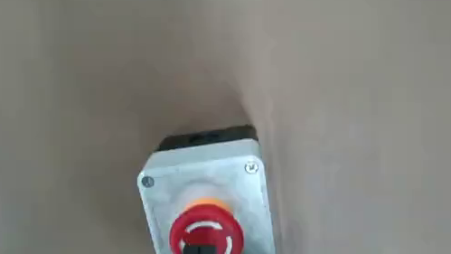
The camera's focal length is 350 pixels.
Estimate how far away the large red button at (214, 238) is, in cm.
18.5
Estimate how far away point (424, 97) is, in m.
0.239
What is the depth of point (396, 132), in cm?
24.9
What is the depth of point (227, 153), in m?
0.200
